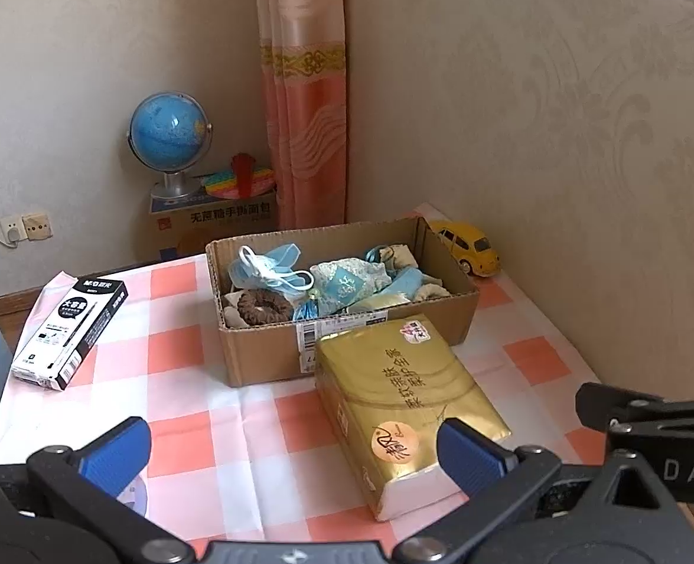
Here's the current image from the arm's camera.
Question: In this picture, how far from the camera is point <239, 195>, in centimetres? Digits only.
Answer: 107.7

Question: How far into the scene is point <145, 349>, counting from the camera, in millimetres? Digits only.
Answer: 394

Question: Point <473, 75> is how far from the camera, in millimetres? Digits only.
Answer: 495

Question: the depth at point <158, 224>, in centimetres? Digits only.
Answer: 104.5

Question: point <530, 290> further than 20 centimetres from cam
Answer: yes

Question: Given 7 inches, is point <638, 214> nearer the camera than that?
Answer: no

